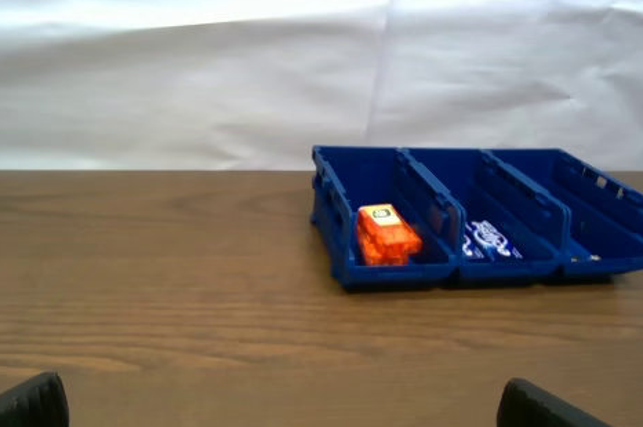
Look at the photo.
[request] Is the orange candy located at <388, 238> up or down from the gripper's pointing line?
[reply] down
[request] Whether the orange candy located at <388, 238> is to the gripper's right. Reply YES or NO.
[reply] YES
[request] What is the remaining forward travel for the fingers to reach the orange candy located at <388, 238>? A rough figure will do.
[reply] 29cm
